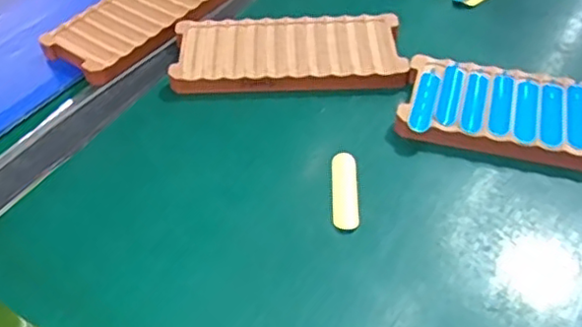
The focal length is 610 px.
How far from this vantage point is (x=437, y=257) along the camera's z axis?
36.3 centimetres

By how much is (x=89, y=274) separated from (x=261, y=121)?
0.536ft

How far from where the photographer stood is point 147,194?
15.24 inches

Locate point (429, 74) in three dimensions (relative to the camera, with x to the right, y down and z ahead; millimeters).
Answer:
(99, -64, 454)

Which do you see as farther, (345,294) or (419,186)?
(419,186)

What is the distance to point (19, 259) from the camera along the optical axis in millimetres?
349

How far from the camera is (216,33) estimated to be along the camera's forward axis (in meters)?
0.492

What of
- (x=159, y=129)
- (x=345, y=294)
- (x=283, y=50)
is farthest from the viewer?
(x=283, y=50)

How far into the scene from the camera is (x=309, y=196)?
1.282 feet

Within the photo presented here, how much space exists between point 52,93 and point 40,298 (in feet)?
0.637

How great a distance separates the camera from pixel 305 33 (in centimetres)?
48.9

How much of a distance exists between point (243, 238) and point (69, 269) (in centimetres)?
10.3

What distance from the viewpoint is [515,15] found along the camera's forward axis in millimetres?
527

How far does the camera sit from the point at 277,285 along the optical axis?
1.116ft

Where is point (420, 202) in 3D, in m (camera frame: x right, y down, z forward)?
(0.080, 0.025, 0.393)

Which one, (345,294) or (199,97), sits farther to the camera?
(199,97)

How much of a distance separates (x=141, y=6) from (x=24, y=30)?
114mm

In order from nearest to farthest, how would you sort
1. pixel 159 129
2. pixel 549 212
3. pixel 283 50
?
pixel 549 212, pixel 159 129, pixel 283 50

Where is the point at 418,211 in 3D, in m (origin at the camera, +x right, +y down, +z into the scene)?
(0.078, 0.030, 0.388)

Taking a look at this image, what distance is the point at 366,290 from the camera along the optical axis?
1.131 feet

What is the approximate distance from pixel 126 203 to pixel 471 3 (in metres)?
0.344

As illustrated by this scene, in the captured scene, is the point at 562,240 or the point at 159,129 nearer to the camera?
the point at 562,240

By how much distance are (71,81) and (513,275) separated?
1.141 feet
